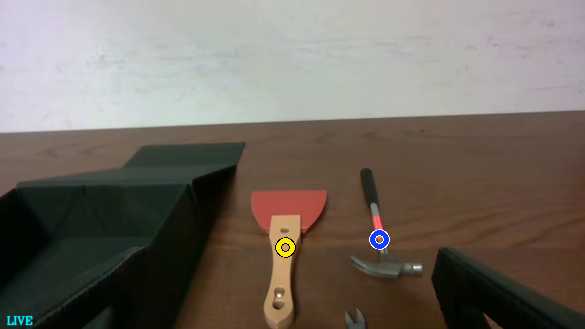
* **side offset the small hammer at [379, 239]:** right: 9 centimetres
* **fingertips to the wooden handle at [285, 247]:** 21 centimetres
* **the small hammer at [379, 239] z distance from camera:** 31 centimetres
